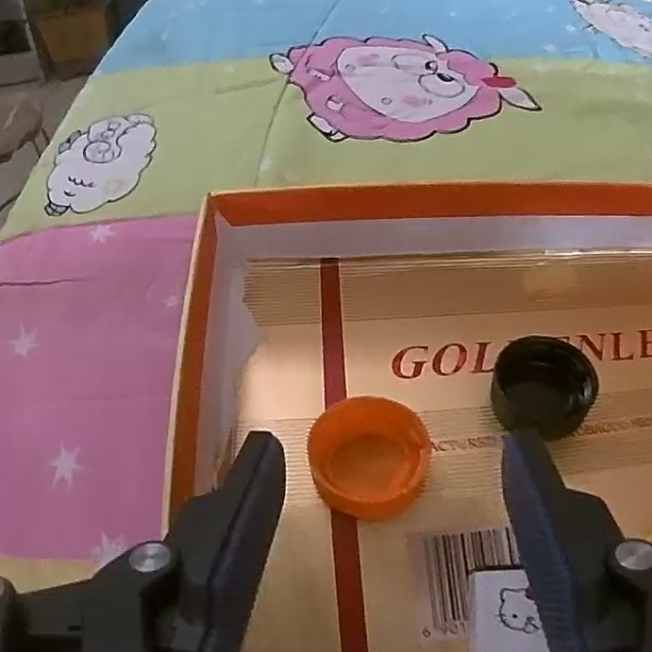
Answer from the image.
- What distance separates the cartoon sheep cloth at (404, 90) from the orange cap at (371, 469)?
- About 19.8 centimetres, straight-line.
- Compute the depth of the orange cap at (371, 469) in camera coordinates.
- Roughly 14.4 centimetres.
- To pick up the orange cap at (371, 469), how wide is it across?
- Around 3.1 centimetres across.
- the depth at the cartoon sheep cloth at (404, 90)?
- The cartoon sheep cloth at (404, 90) sits about 27.7 centimetres away.
